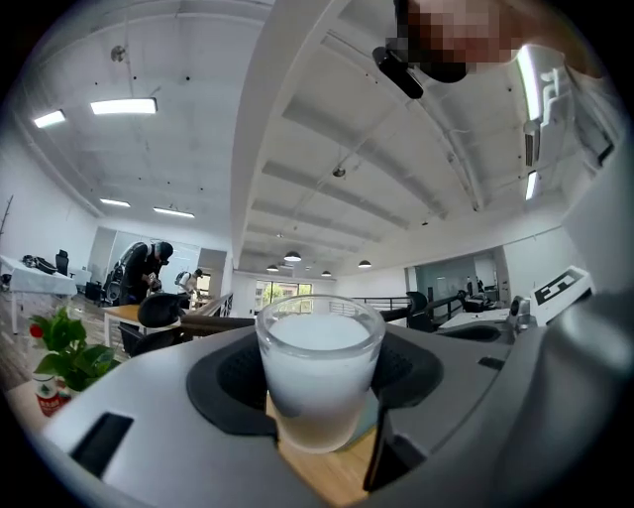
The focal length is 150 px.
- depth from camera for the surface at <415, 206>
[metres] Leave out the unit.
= 4.38
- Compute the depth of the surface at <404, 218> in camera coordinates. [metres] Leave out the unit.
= 5.20
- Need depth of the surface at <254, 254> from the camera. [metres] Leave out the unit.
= 7.84
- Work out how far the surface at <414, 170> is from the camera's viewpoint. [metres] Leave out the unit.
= 2.85
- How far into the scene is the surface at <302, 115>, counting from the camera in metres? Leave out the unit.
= 1.88
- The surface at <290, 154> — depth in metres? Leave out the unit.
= 2.82
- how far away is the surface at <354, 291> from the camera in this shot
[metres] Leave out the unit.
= 8.01
